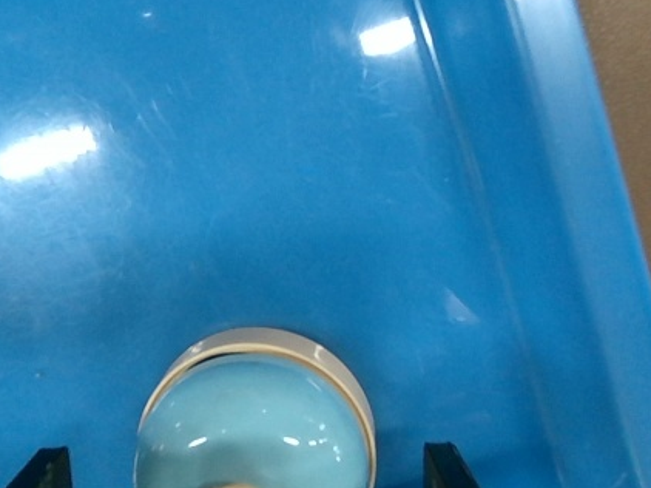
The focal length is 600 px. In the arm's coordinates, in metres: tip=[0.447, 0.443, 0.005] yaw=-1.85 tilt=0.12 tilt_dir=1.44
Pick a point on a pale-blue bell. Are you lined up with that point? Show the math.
Pale-blue bell: at (253, 460)
Where the gripper would land: (248, 456)
Offset right in the image ≈ 0.006 m
Offset up in the image ≈ 0.012 m
Image right, in the arm's axes = (cos(yaw), sin(yaw)) = (cos(-1.85), sin(-1.85)) = (-0.276, -0.961)
Image up, in the arm's axes = (-sin(yaw), cos(yaw)) = (0.961, -0.276)
Move = offset right · image right + offset up · image up = 0.006 · (-0.276, -0.961) + 0.012 · (0.961, -0.276) = (0.010, -0.009) m
Goal = tip + move = (0.447, 0.443) + (0.010, -0.009) = (0.457, 0.434) m
Distance to move = √(0.010² + (-0.009)²) = 0.013 m
Lined up (within 0.02 m)? 0.013 < 0.02, so yes
